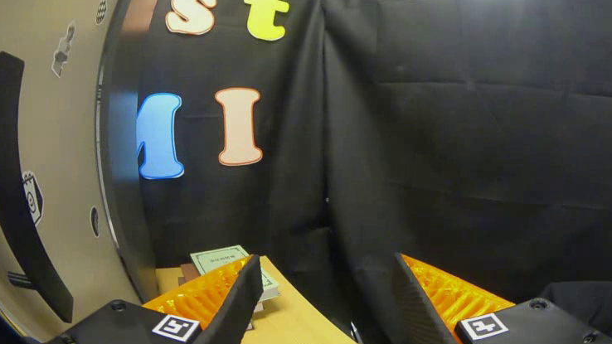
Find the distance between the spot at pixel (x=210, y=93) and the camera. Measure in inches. 33.2in.
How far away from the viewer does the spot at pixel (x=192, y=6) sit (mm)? 716mm.
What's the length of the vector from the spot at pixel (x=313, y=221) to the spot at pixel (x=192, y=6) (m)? 1.083m.
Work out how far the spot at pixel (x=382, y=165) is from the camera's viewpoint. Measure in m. 0.844m.
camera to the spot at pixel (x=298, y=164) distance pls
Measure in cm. 105.6cm.
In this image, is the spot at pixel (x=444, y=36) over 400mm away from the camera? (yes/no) Yes.
